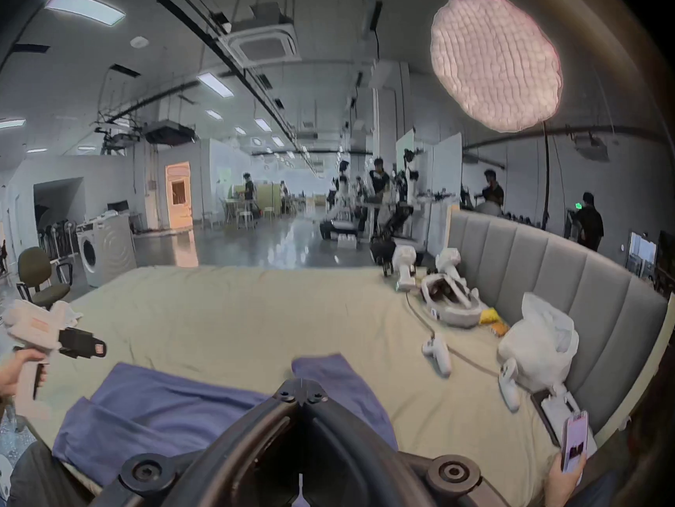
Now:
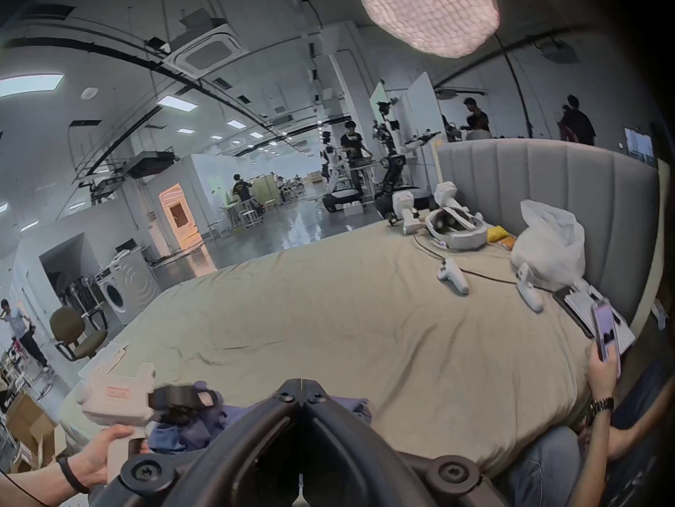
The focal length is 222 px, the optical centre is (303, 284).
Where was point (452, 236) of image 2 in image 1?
[445, 309]
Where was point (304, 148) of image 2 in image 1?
[318, 168]
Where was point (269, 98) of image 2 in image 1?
[302, 110]
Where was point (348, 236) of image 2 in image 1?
[338, 273]
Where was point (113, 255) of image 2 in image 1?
[102, 211]
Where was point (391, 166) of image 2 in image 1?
[397, 213]
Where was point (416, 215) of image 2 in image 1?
[413, 273]
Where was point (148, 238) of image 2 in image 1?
[142, 205]
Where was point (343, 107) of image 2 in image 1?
[368, 142]
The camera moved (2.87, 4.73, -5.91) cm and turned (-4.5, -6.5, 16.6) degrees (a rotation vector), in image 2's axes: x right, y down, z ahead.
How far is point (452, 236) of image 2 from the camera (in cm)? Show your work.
Match in image 1: (445, 309)
Lens distortion: too large to triangulate
Depth by eye ≈ 62.0 cm
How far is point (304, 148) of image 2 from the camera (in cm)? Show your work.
Match in image 1: (318, 168)
Lens distortion: too large to triangulate
Depth by eye ≈ 660.6 cm
